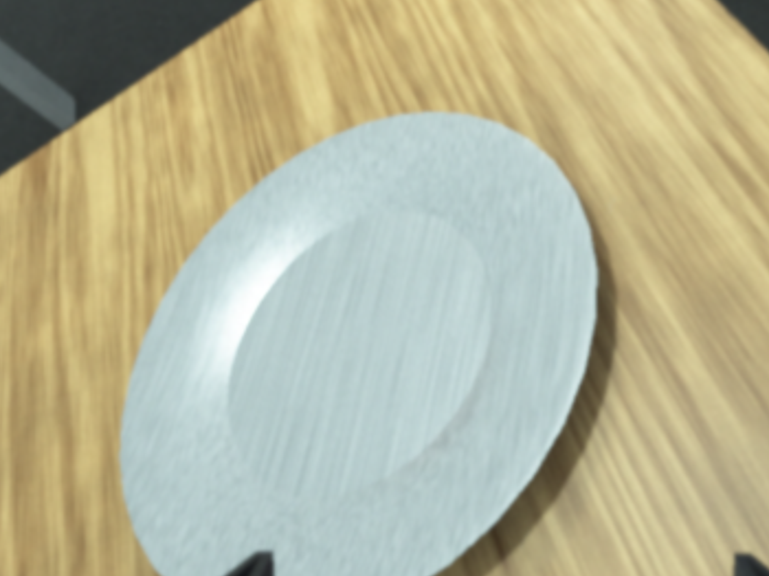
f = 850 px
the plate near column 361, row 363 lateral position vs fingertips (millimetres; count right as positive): -64
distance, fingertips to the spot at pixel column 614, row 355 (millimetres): 182
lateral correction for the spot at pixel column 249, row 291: left
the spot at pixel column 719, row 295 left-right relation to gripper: right
